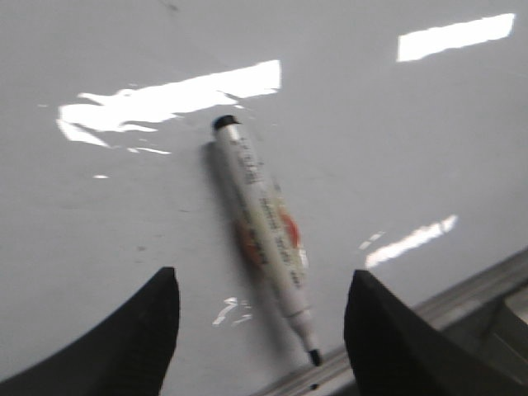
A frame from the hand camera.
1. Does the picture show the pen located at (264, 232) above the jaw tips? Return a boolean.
true
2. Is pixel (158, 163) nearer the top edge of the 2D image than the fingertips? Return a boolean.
true
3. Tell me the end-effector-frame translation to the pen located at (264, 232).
right 2 millimetres; down 23 millimetres; forward 85 millimetres
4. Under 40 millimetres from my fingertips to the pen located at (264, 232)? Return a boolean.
false
